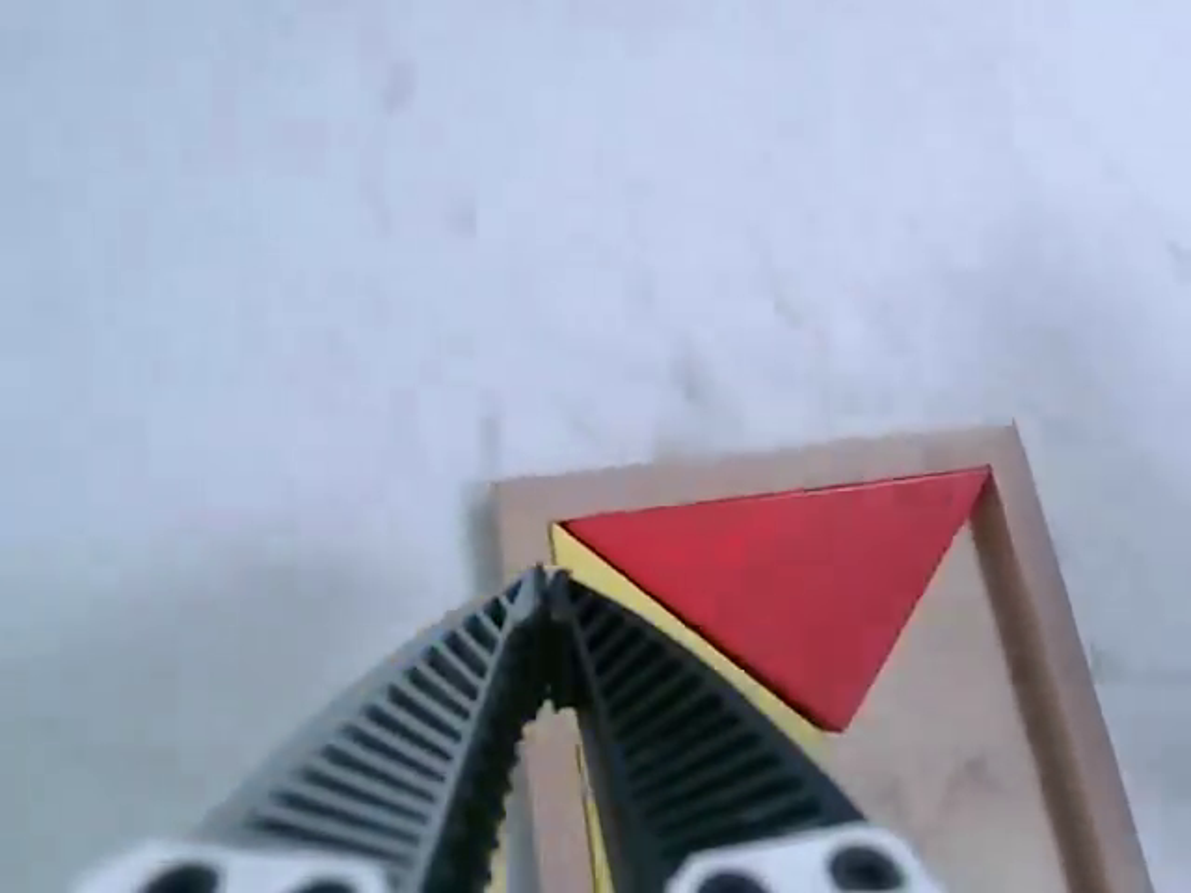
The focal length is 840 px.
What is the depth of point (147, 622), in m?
0.15
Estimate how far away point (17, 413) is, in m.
0.16
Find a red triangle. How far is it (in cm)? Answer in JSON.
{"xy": [793, 568], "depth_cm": 16.4}
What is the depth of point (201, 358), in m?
0.17
